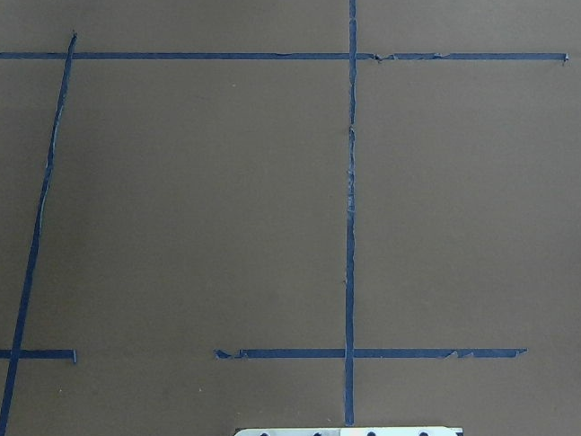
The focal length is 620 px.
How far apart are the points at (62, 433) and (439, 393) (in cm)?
44.0
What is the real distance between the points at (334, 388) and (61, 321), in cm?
34.5
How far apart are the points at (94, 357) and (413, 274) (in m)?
0.400
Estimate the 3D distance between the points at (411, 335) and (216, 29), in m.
0.506
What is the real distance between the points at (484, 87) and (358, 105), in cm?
18.2
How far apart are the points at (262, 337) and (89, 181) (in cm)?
31.2
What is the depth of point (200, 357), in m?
0.755
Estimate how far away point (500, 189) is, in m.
0.828
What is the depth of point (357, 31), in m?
0.913
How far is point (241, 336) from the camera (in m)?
0.759
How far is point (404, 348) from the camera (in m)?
0.760
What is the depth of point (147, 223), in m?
0.810
